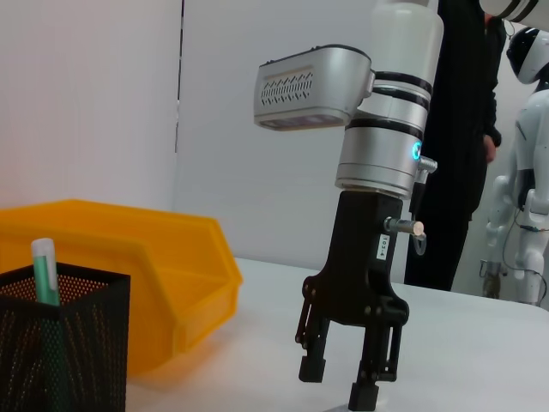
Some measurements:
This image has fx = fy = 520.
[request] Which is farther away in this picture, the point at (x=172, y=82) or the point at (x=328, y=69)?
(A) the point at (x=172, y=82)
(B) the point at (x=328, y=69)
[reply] A
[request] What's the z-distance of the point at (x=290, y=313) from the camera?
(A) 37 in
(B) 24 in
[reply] B
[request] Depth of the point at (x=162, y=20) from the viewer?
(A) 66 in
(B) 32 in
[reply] B
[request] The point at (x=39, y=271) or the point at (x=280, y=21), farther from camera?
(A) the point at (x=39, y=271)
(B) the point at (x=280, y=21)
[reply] B
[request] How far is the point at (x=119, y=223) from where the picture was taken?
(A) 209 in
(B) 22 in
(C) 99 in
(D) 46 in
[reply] B
